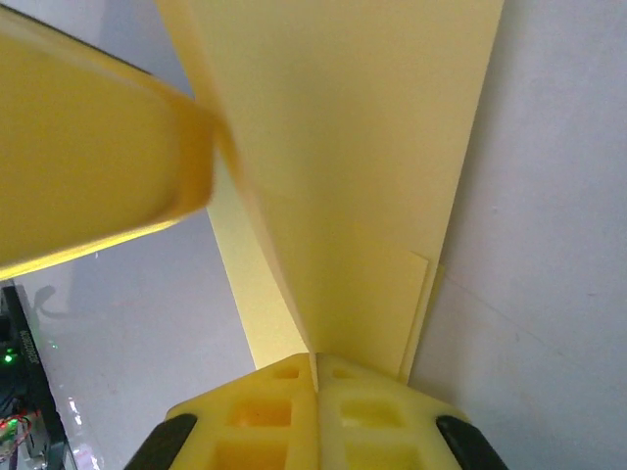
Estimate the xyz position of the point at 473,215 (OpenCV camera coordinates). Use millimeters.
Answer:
(30, -4, 70)

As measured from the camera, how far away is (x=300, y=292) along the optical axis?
0.10m

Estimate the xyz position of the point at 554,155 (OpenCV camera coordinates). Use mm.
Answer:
(39, -13, 61)

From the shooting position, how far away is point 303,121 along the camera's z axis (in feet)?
0.30

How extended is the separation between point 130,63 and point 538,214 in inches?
6.73

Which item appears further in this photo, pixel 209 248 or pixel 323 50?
pixel 209 248

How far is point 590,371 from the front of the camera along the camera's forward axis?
0.06 meters

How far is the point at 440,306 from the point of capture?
0.249ft

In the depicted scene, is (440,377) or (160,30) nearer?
(440,377)

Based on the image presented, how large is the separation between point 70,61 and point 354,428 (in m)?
0.06

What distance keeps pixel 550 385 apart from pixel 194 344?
0.12 metres

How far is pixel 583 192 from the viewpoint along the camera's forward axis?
2.31 inches

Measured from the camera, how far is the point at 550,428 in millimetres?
64

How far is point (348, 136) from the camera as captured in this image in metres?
0.08

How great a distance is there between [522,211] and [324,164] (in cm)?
4.2

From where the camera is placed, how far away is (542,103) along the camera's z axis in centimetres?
6.2

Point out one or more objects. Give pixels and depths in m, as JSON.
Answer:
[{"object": "paper", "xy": [372, 147], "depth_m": 0.080}]

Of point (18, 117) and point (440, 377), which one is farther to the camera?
point (440, 377)
